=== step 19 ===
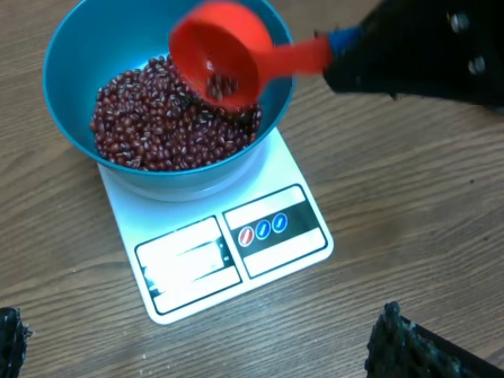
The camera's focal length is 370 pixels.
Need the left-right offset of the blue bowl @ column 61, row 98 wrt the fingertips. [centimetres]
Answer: left by 9.6
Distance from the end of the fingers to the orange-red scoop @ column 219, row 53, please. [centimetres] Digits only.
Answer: 18.4
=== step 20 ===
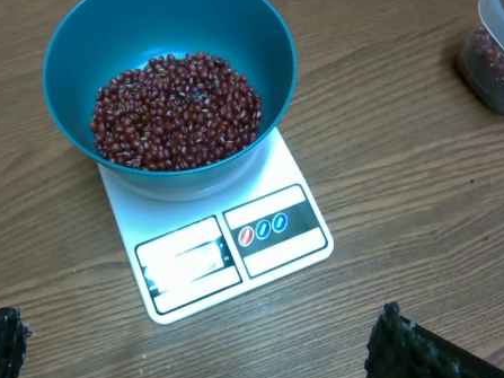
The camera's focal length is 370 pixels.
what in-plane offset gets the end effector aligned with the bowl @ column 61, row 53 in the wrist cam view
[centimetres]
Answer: left by 9.9, up by 5.2
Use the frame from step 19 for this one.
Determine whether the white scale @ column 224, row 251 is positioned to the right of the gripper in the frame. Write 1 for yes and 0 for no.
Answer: 1
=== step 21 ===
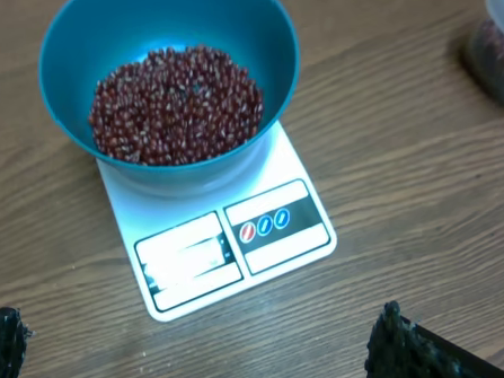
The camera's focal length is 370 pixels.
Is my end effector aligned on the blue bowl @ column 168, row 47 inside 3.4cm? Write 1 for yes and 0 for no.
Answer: 0
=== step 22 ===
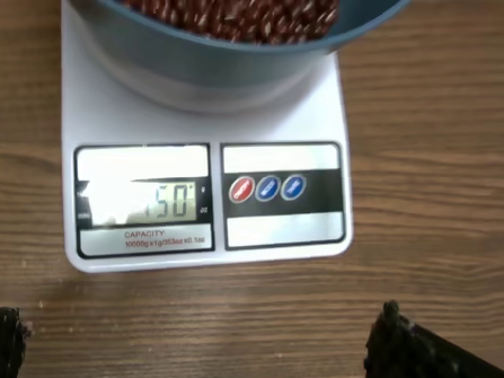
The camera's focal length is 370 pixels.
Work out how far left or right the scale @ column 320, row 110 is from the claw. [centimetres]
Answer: right by 6.6
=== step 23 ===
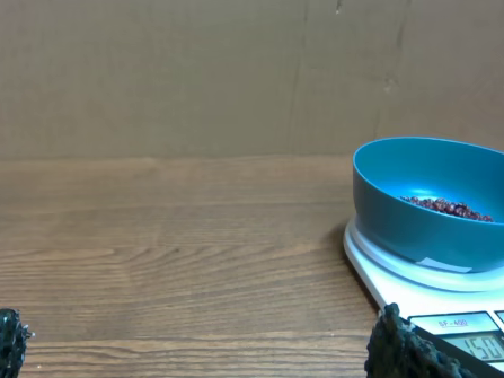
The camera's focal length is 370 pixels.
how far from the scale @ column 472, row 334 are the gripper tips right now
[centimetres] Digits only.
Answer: 28.1
